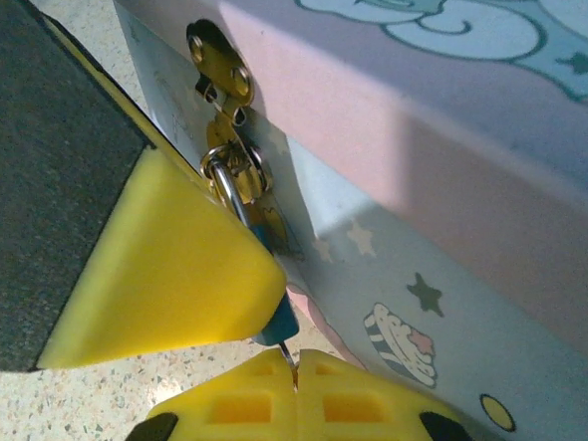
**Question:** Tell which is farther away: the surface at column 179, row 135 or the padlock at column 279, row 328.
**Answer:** The surface at column 179, row 135

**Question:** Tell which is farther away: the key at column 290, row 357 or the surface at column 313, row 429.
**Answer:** The key at column 290, row 357

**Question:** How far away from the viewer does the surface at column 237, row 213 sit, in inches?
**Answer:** 3.2 inches

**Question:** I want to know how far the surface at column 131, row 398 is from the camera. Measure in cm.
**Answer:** 16.7 centimetres

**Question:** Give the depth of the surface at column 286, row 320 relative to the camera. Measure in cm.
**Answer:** 8.0 centimetres

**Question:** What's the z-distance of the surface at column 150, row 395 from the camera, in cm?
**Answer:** 16.5 centimetres

